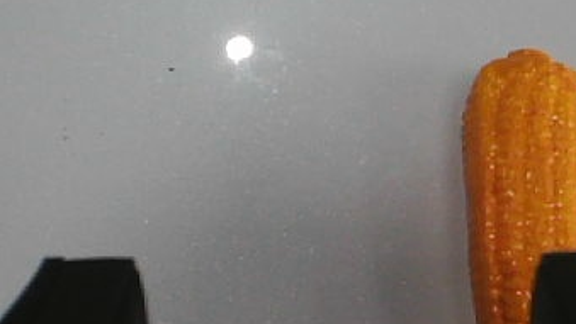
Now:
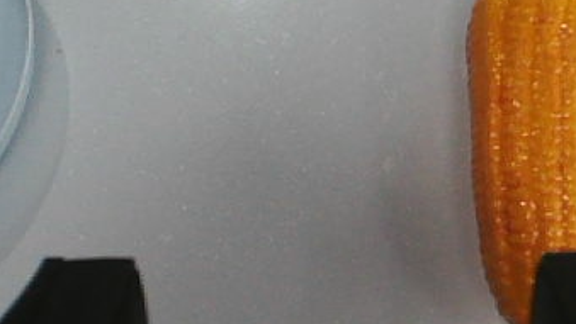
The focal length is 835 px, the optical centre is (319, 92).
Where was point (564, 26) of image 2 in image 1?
[555, 118]
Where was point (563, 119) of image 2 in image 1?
[556, 209]
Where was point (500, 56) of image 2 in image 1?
[493, 147]
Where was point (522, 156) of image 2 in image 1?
[517, 246]
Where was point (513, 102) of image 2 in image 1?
[508, 192]
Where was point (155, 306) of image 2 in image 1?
out of view
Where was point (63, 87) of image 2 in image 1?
[68, 173]
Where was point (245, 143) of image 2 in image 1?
[246, 229]
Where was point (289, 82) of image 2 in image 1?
[289, 168]
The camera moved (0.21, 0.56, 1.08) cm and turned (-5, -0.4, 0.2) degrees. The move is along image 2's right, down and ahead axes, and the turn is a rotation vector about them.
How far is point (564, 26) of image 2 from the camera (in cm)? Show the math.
Same point in image 1: (555, 118)
Lens distortion: small
Without the rotation = (555, 118) rotated by (5, 0.4, -0.2) degrees = (562, 44)
Parallax in y = 44 − 26 = 18 px
Pixels from centre = 44 − 92 = -48 px
Depth = (focal length × move down − pixels from centre × move ahead) ÷ parallax = (835 × 0.56 − (-48) × 1.08) ÷ 18 = (467.6 − (-51.84)) ÷ 18 = 519.44 ÷ 18 = 28.9 cm
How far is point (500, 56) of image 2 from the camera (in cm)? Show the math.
Same point in image 1: (493, 147)
Lens distortion: small
Without the rotation = (493, 147) rotated by (5, 0.4, -0.2) degrees = (499, 73)
Parallax in y = 73 − 56 = 17 px
Pixels from centre = 73 − 92 = -19 px
Depth = (focal length × move down − pixels from centre × move ahead) ÷ parallax = (835 × 0.56 − (-19) × 1.08) ÷ 17 = (467.6 − (-20.52)) ÷ 17 = 488.12 ÷ 17 = 28.7 cm
